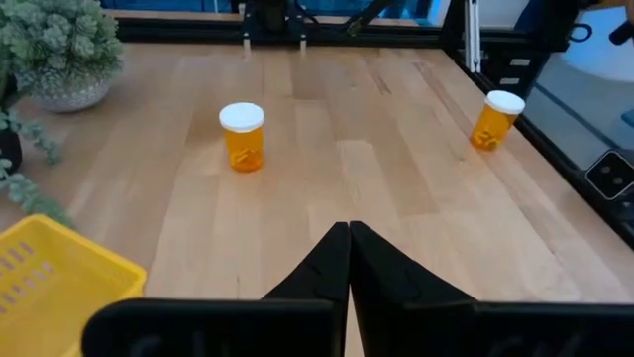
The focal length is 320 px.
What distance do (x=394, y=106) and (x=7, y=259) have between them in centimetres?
46.2

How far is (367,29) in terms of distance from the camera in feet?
2.16

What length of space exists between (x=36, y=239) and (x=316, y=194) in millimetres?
236

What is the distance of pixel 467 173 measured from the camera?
393 millimetres

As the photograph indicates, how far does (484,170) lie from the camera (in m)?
0.40

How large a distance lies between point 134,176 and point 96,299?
0.14 m

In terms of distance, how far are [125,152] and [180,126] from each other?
0.243 feet

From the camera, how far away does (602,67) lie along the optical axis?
106.34 inches

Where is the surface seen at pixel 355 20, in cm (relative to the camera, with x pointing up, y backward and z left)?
(31.7, -62.7, -6.9)

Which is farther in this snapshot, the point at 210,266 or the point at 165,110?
the point at 165,110

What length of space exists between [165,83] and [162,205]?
0.26 metres

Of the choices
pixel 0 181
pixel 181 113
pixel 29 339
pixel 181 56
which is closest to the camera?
pixel 29 339

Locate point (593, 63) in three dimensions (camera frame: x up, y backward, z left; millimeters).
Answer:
(1015, -2735, -2357)

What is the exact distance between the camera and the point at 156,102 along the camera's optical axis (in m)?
0.45

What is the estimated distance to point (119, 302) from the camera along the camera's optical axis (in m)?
0.04

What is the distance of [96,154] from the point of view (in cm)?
36.7

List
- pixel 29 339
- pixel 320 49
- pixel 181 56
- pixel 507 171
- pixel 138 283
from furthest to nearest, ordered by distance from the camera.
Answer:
1. pixel 320 49
2. pixel 181 56
3. pixel 507 171
4. pixel 29 339
5. pixel 138 283

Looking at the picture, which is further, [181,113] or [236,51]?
[236,51]

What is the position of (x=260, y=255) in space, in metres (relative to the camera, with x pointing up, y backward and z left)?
(-0.066, -0.288, 0.054)

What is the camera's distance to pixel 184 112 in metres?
0.44

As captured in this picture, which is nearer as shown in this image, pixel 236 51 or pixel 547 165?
pixel 547 165

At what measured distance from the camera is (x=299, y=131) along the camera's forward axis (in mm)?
427

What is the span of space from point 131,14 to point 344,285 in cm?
80.2
